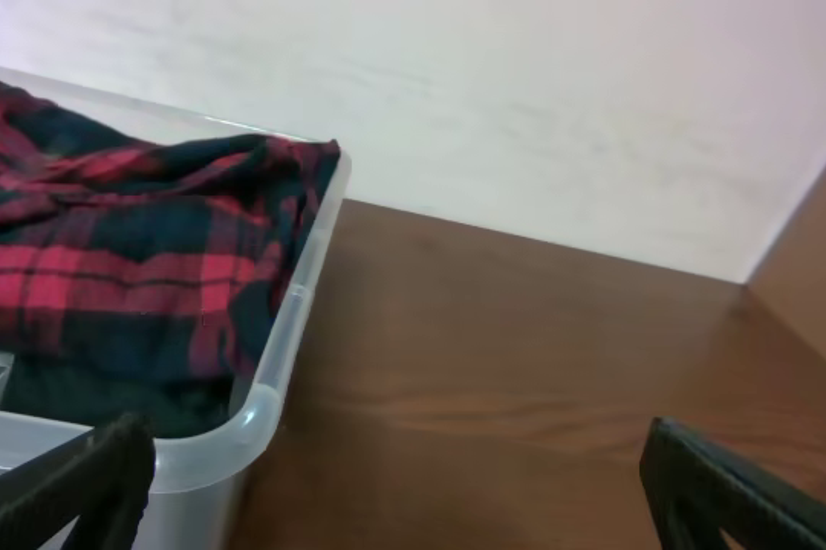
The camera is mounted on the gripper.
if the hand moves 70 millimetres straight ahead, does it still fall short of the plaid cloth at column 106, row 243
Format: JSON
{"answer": true}

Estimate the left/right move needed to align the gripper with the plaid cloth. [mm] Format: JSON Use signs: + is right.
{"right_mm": -123}

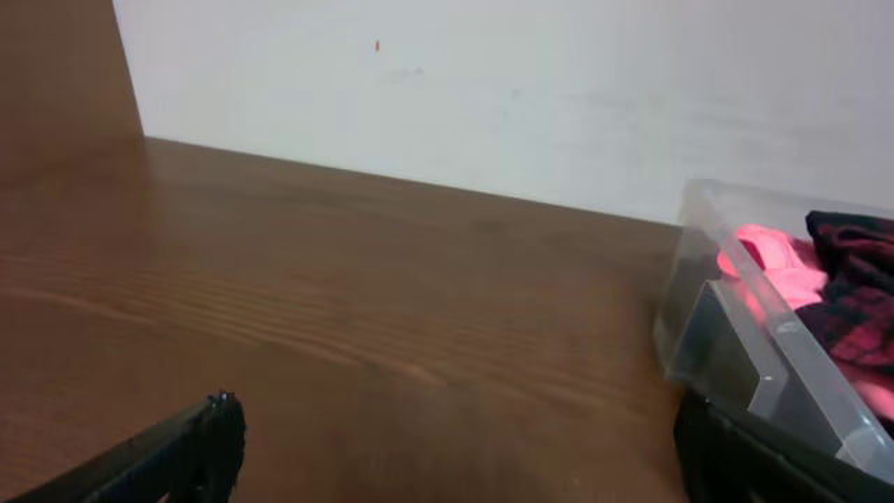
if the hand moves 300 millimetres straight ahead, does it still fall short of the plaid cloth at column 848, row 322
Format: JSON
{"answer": false}

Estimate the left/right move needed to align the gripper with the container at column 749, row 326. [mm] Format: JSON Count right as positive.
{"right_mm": 149}

